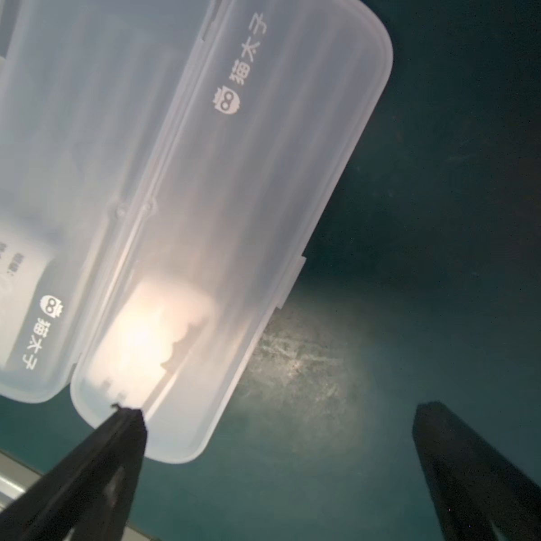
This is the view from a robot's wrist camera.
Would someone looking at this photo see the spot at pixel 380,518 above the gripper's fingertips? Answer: no
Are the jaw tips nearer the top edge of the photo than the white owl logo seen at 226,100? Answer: no
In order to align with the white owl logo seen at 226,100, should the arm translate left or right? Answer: left
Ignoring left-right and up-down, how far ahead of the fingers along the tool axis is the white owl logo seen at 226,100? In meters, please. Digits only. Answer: 0.091
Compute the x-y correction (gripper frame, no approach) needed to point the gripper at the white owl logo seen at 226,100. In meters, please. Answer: 0.023 left, then 0.087 up
